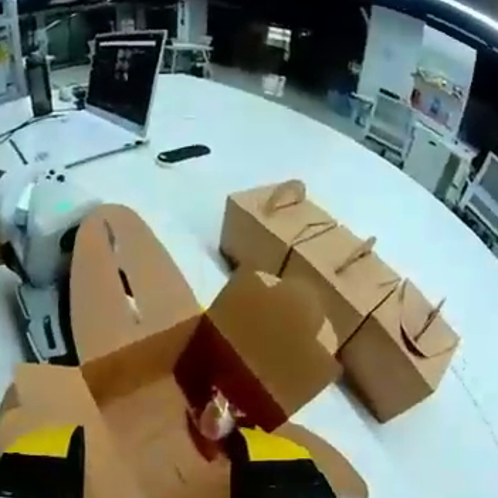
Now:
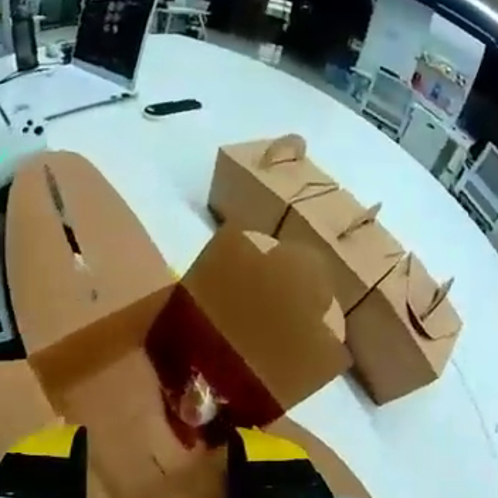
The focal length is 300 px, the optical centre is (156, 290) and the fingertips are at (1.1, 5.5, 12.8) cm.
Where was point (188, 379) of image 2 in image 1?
[209, 398]
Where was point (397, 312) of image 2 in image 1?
[392, 336]
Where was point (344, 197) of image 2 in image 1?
[341, 234]
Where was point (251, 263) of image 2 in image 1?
[260, 295]
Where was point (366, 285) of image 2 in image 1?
[361, 314]
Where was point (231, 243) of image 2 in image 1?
[245, 281]
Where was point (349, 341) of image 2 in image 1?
[345, 359]
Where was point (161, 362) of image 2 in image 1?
[187, 385]
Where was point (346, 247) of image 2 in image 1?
[343, 280]
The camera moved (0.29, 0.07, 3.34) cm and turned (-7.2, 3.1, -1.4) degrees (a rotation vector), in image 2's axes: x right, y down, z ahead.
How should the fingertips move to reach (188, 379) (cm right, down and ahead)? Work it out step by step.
Same point in image 1: (209, 398)
Lens distortion: too large to triangulate
Depth by eye ~ 18.2 cm
Right of the camera ~ 2.0 cm
Down from the camera ~ 5.6 cm
Offset = (right, down, depth) - fingertips = (2.0, 5.6, 18.2) - (1.1, 5.5, 12.8) = (0.9, 0.1, 5.4) cm
If I closed now, would that point be between the fingertips? no
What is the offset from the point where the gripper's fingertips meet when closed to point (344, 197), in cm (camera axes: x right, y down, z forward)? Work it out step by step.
Same point in image 1: (341, 234)
Lens distortion: too large to triangulate
Depth by eye ~ 24.0 cm
Right of the camera ~ 18.1 cm
Down from the camera ~ -8.9 cm
Offset = (right, down, depth) - fingertips = (18.1, -8.9, 24.0) - (1.1, 5.5, 12.8) = (17.0, -14.4, 11.2) cm
If I closed now, would that point be between the fingertips? no
